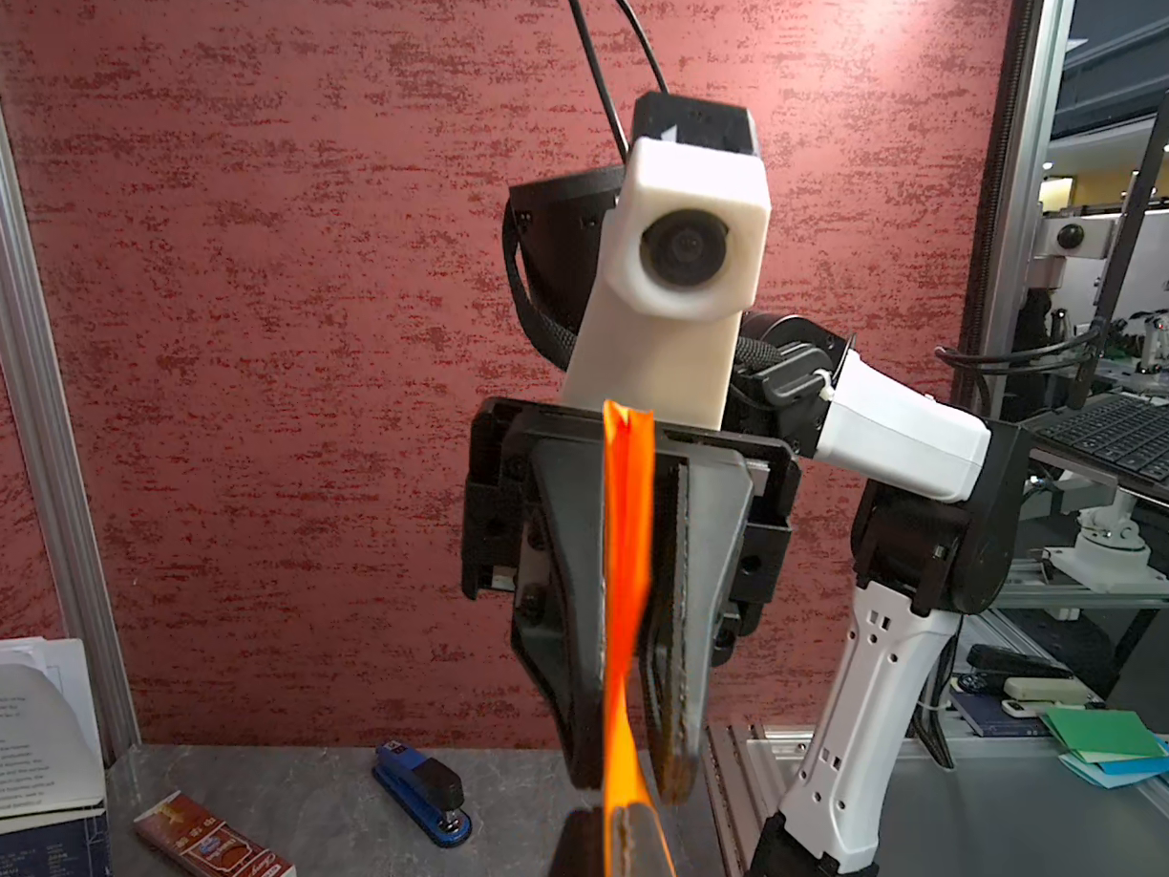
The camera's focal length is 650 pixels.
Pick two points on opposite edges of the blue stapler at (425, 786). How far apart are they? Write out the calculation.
Real size ~ 14.6 cm
Endpoints: (385, 742), (469, 834)
Apparent size = sqrt((469 - 385)**2 + (834 - 742)**2) = 125 px
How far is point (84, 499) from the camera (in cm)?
73.3
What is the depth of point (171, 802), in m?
0.70
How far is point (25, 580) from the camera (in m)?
0.69
